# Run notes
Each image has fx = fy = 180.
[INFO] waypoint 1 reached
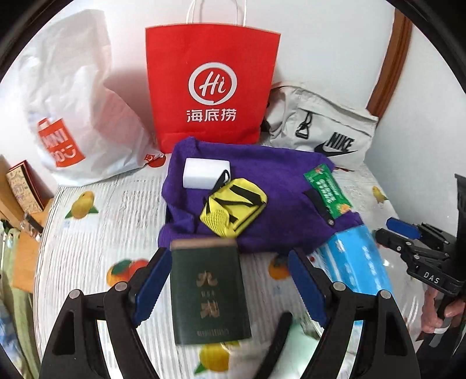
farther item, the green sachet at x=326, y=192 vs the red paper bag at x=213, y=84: the green sachet
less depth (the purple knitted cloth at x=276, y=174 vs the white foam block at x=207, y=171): the white foam block
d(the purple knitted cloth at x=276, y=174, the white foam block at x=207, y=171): 14.9 centimetres
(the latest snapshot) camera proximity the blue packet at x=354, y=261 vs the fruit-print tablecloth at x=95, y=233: the blue packet
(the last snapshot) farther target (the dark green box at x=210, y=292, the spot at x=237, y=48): the spot at x=237, y=48
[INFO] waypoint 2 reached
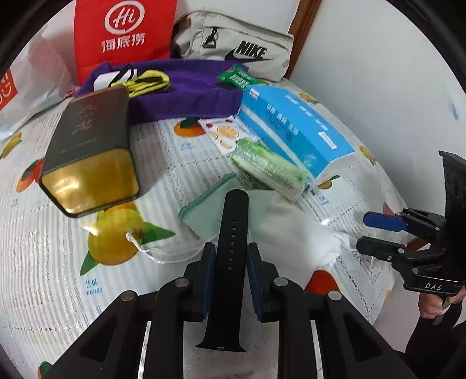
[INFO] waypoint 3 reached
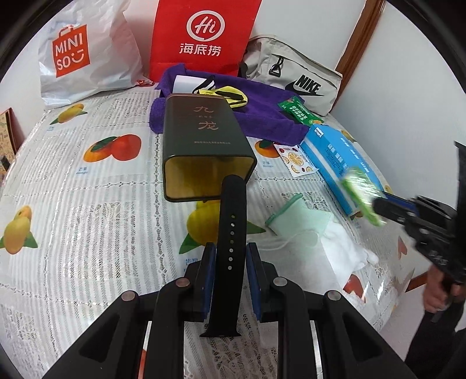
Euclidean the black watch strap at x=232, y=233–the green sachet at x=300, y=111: 37.7 centimetres
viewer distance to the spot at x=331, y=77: 40.8 centimetres
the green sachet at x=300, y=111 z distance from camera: 36.4 centimetres
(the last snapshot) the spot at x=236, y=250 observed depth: 11.8 centimetres
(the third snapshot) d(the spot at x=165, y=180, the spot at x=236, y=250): 8.2 centimetres
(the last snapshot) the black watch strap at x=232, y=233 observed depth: 12.6 centimetres
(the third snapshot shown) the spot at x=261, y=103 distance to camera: 35.2 centimetres
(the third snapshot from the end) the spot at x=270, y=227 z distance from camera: 28.6 centimetres
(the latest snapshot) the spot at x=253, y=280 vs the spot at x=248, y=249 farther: the spot at x=248, y=249
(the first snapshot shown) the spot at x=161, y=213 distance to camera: 28.3 centimetres
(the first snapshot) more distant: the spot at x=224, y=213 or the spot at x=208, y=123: the spot at x=208, y=123
